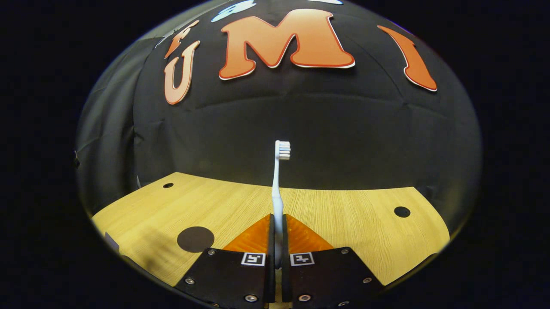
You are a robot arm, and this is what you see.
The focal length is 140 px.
### Camera-to-point at (212, 138) range? Reply in plain English.
Somewhere near 431 mm.

### Depth comparison between the point at (242, 228) and the point at (181, 179): which is farther? Reply in plain English.
That's the point at (181, 179).

### how far the point at (217, 211) from the point at (330, 62)
Reply in plain English.
Best guess: 496 mm.

### Range to the point at (330, 62)? Reply in plain English.
About 224 mm from the camera.

### distance from camera to the point at (217, 211)? Reply in plain English.
I'd say 307 mm.

### What's the camera's distance to the point at (218, 197)? Reply in plain English.
It's about 376 mm away.

### What depth does the camera see the point at (324, 146) at? Reply in plain English.
Roughly 330 mm.

### If you stretched a string from the point at (218, 197) straight to the point at (212, 138), how long would it be? Reply in plain English.
Around 221 mm.

